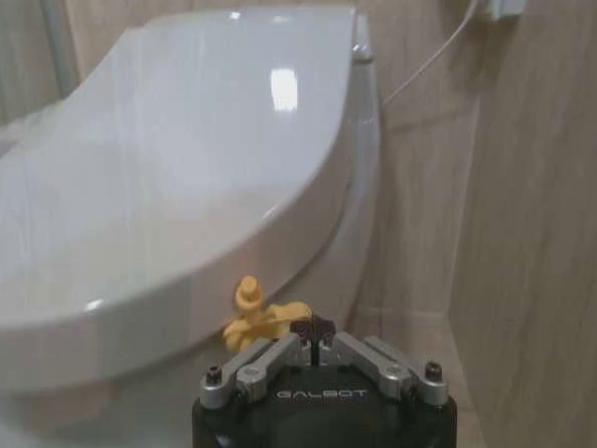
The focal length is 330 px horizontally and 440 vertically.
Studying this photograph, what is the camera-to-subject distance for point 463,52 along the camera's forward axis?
687 millimetres

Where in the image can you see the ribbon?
(261, 314)

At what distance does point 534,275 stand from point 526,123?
0.20 metres

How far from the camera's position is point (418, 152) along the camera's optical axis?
0.74m

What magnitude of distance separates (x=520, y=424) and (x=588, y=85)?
14.82 inches

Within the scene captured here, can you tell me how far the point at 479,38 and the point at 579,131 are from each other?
0.33 metres

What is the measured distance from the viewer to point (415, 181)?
2.481 feet

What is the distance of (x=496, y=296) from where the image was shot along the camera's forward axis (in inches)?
24.08

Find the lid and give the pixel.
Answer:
(176, 165)

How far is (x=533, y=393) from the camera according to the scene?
0.47 meters

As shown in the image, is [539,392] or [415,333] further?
[415,333]

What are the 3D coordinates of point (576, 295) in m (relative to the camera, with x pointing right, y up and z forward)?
(0.345, -0.067, 0.398)

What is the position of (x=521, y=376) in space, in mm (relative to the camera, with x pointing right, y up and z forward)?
(353, -180, 504)

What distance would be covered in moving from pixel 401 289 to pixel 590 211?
0.48 metres

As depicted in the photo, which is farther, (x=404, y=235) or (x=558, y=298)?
(x=404, y=235)

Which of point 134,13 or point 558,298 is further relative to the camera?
point 134,13

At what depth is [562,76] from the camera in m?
0.46

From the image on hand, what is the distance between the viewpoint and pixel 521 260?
53.2 cm

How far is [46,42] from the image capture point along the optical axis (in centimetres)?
83.3
